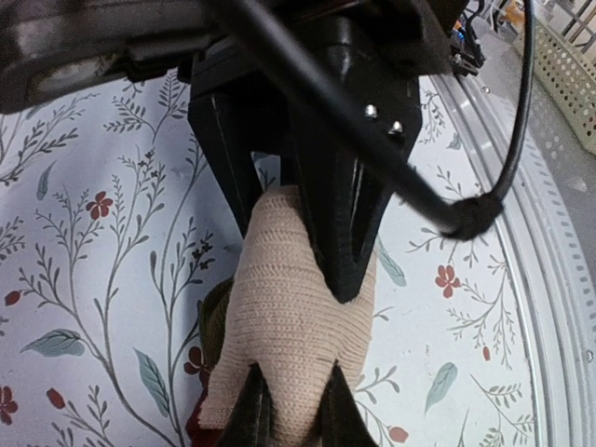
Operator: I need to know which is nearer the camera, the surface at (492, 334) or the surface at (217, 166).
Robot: surface at (217, 166)
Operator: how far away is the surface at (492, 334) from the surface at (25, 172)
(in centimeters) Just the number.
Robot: 27.6
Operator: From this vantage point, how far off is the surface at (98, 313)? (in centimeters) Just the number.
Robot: 11.1
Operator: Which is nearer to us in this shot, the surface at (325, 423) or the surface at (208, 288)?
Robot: surface at (325, 423)
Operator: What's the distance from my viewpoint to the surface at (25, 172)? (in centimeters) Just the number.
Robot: 12.8
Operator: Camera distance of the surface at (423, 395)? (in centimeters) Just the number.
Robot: 12.6
